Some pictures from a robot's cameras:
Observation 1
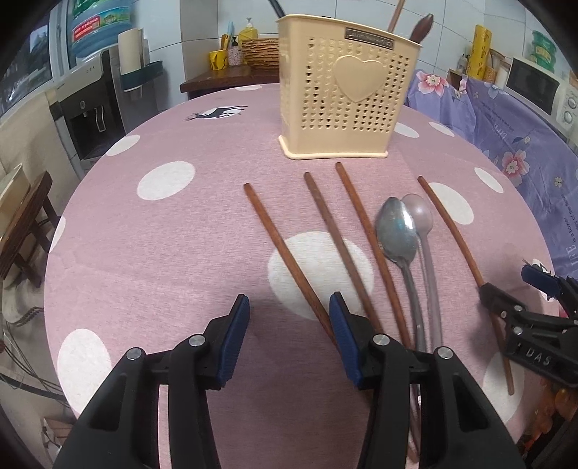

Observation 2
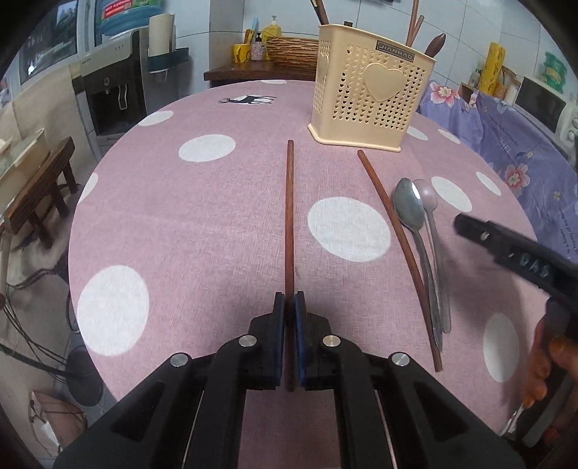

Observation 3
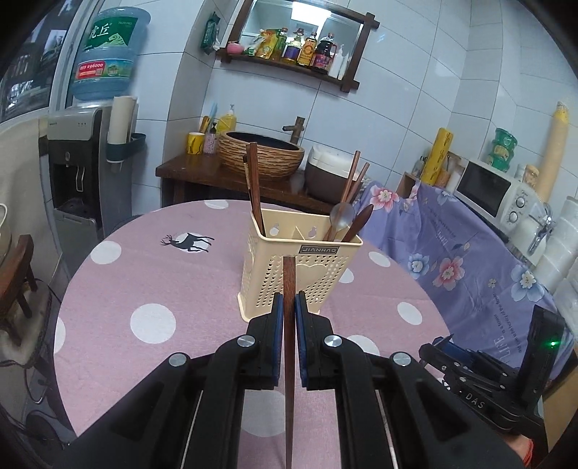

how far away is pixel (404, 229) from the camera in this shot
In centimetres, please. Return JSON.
{"result_cm": 88.9}
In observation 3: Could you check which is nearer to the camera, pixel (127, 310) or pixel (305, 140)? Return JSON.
{"result": "pixel (127, 310)"}
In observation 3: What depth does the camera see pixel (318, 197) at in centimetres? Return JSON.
{"result_cm": 84.0}
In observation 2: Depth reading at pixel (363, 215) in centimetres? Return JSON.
{"result_cm": 18.4}
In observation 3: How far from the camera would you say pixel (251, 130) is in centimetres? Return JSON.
{"result_cm": 108.9}
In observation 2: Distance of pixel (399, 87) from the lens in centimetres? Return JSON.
{"result_cm": 19.3}
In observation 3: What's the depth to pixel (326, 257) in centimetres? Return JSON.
{"result_cm": 27.3}
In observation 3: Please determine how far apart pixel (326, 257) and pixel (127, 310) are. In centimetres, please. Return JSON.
{"result_cm": 29.5}
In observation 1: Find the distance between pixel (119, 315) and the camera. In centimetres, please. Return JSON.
{"result_cm": 11.4}
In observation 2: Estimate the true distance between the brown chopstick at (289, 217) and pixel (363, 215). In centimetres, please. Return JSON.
{"result_cm": 6.4}
